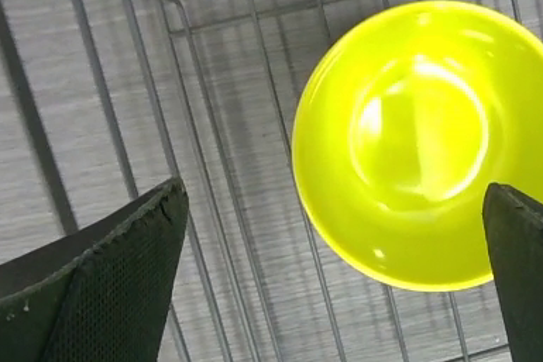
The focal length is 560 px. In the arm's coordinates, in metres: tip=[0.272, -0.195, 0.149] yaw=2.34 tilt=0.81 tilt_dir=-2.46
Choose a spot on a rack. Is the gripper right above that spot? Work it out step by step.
Rack: pixel (334, 361)
Where the gripper would land: (325, 155)
Gap right in the picture ≈ 0.008 m
Gap up in the picture ≈ -0.120 m
Picture right, in the arm's axes = (cos(yaw), sin(yaw)) = (cos(2.34), sin(2.34)) = (-0.696, 0.718)
Picture up, in the arm's axes = (-sin(yaw), cos(yaw)) = (-0.718, -0.696)
Move = gap right × picture right + gap up × picture up = 0.008 × (-0.696, 0.718) + (-0.120) × (-0.718, -0.696) = (0.081, 0.089) m
Target = tip + move = (0.272, -0.195) + (0.081, 0.089) = (0.353, -0.106) m
Length of the move = √(0.081² + 0.089²) = 0.120 m
Lined up (within 0.02 m)? 0.120 ≥ 0.02, so no
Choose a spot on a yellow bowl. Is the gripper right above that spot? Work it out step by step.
Yellow bowl: pixel (439, 100)
Where the gripper would land: (325, 155)
Gap right in the picture ≈ 0.054 m
Gap up in the picture ≈ 0.021 m
Picture right, in the arm's axes = (cos(yaw), sin(yaw)) = (cos(2.34), sin(2.34)) = (-0.696, 0.718)
Picture up, in the arm's axes = (-sin(yaw), cos(yaw)) = (-0.718, -0.696)
Move = gap right × picture right + gap up × picture up = 0.054 × (-0.696, 0.718) + 0.021 × (-0.718, -0.696) = (-0.053, 0.024) m
Target = tip + move = (0.272, -0.195) + (-0.053, 0.024) = (0.219, -0.171) m
Length of the move = √((-0.053)² + 0.024²) = 0.058 m
Lined up (within 0.02 m)? 0.058 ≥ 0.02, so no
